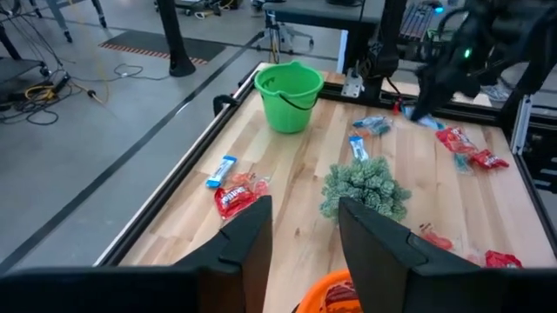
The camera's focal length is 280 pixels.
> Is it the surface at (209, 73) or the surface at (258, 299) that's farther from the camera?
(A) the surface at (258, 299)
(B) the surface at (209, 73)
(B)
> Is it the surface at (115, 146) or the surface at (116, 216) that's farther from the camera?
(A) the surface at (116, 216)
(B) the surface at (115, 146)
(B)
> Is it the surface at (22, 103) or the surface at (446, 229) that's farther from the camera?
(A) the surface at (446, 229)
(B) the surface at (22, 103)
(B)
